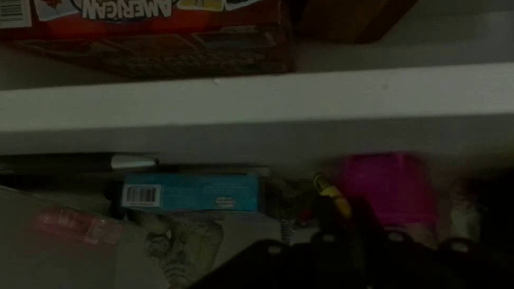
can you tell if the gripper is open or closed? no, it's too dark and blurry at the bottom to tell if it's open or closed.
Estimate how far from the lens the black pen located at (48, 163) is. Give it in inches. 8.7 in
Could you figure out which of the blue box located at (191, 191) and the magenta cup located at (390, 186) is farther away? the blue box
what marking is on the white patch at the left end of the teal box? a barcode
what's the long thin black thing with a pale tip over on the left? it looks like a black pen or marker.
how wide the blue box located at (191, 191) is, in inches? 0.9 in
From this vantage point, how far off is the red trivia box located at (143, 19), in inches? 13.4 in
